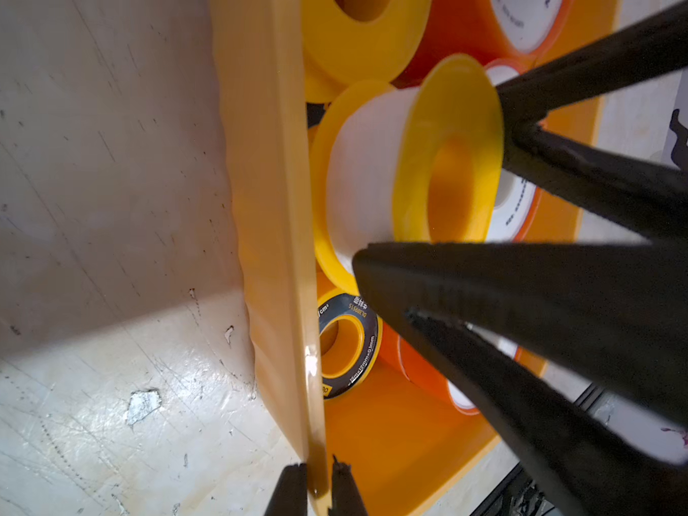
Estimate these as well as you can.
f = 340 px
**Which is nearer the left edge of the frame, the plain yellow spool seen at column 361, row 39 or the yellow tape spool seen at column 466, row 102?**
the plain yellow spool

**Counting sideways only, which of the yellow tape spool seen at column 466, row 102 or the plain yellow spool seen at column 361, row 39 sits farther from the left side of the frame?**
the yellow tape spool

